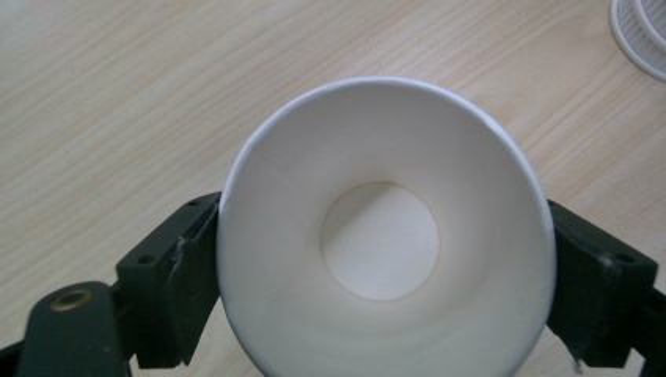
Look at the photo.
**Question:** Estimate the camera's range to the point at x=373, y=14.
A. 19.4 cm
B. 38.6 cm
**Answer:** A

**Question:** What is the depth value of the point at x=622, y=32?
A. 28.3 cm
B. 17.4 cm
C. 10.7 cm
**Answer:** B

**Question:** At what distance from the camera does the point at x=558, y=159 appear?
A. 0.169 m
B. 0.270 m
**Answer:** A

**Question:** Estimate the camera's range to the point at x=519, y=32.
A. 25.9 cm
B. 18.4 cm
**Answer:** B

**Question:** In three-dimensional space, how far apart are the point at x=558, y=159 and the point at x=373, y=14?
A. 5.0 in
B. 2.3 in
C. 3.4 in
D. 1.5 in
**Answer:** A

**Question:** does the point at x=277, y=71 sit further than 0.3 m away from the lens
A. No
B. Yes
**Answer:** A

